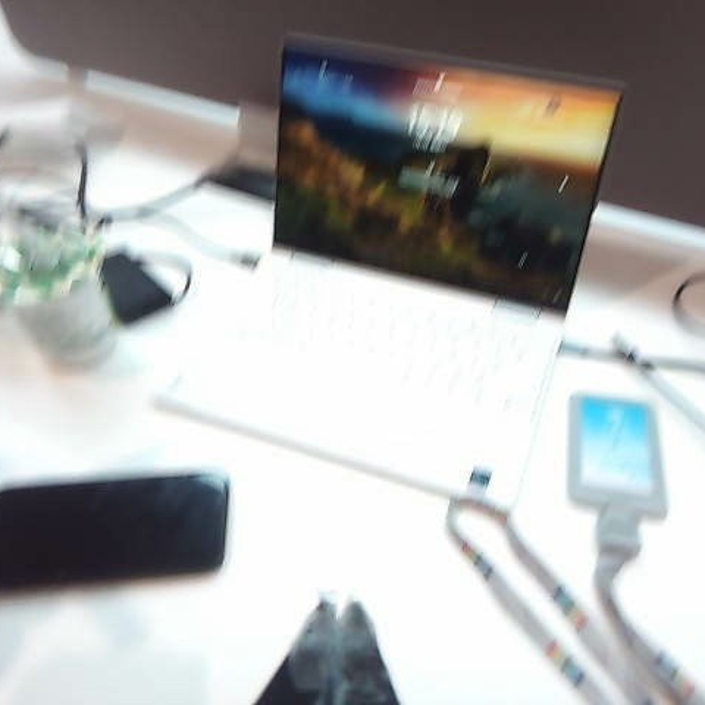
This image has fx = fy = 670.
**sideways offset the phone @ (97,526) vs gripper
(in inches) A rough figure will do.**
8 in to the left

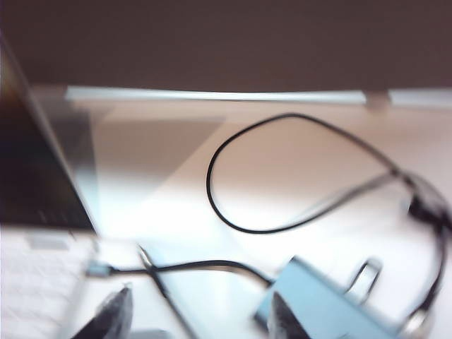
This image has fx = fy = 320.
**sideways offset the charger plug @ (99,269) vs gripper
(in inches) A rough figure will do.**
4 in to the left

